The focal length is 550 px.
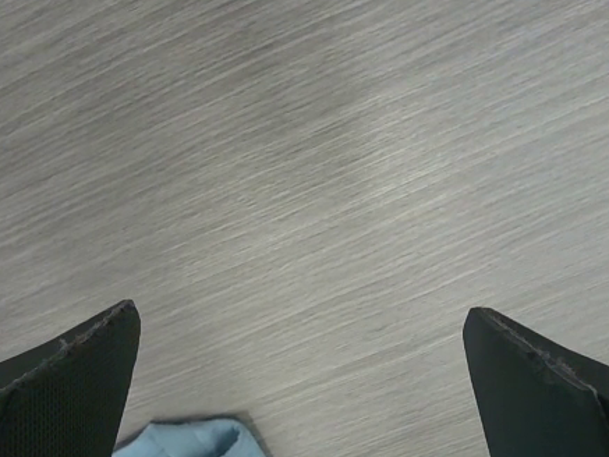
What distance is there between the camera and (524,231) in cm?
31.7

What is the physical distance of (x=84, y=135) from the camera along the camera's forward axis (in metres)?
0.30

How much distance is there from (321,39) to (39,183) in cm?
17.5

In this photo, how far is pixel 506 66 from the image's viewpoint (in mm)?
289

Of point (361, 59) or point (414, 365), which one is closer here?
point (361, 59)

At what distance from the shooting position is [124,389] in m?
0.14

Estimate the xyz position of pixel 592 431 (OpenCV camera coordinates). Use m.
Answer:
(0.044, 0.031, 0.081)

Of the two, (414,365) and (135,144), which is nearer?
(135,144)

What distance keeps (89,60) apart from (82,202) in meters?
0.08

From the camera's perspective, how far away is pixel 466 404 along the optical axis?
1.159 ft

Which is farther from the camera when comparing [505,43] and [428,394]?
[428,394]

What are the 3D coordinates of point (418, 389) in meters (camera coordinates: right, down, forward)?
(0.074, 0.105, 0.350)

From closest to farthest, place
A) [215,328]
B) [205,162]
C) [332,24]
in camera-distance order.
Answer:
1. [332,24]
2. [205,162]
3. [215,328]

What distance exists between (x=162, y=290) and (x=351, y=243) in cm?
11.7

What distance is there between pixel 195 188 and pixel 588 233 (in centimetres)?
23.0

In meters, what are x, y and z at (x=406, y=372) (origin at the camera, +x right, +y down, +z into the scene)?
(0.065, 0.092, 0.346)

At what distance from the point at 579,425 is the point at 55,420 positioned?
0.296 ft

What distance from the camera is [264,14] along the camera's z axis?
28.3cm

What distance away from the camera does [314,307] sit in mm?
332

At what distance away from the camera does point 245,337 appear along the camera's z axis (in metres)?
0.34

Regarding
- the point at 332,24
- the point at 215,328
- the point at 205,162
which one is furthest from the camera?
the point at 215,328

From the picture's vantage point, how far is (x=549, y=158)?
0.995 ft

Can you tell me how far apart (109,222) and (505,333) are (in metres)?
0.25
